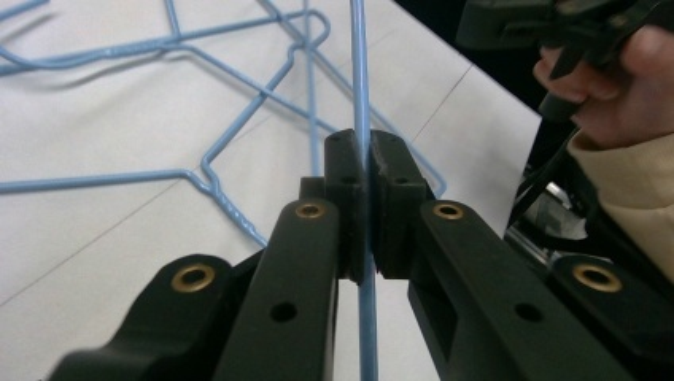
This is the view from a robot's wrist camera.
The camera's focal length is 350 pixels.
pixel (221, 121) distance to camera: 0.228 metres
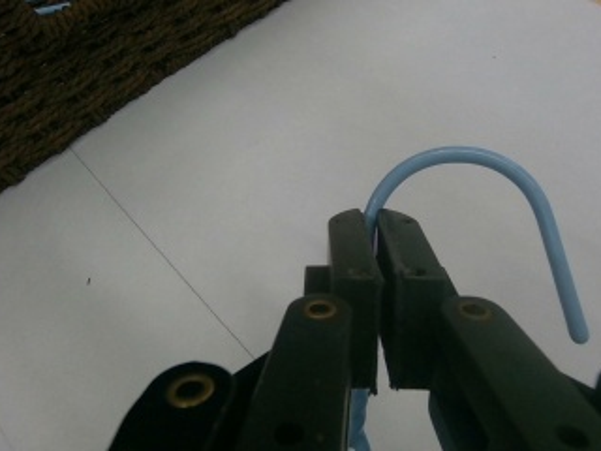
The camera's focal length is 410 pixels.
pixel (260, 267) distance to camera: 0.193 metres
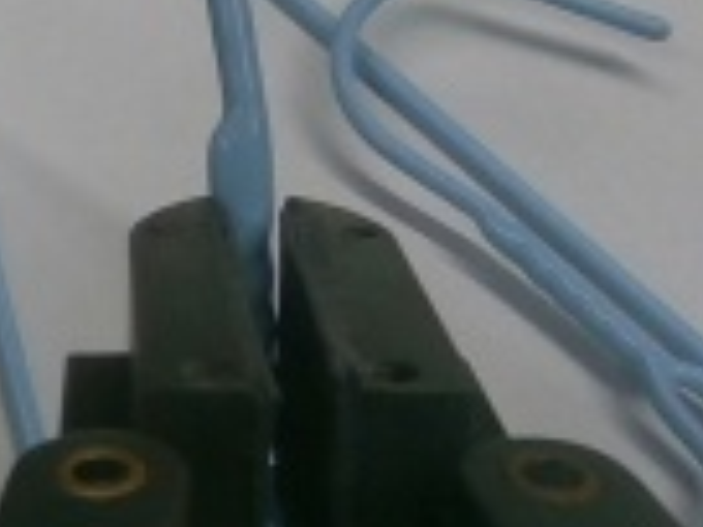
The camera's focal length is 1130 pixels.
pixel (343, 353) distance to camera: 0.082 metres
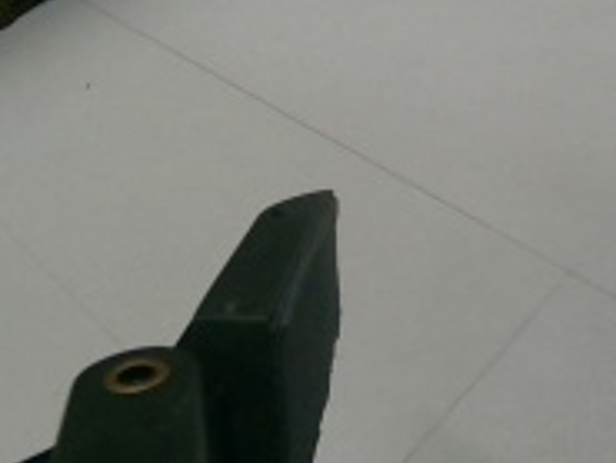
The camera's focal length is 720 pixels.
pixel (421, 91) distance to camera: 0.249 metres
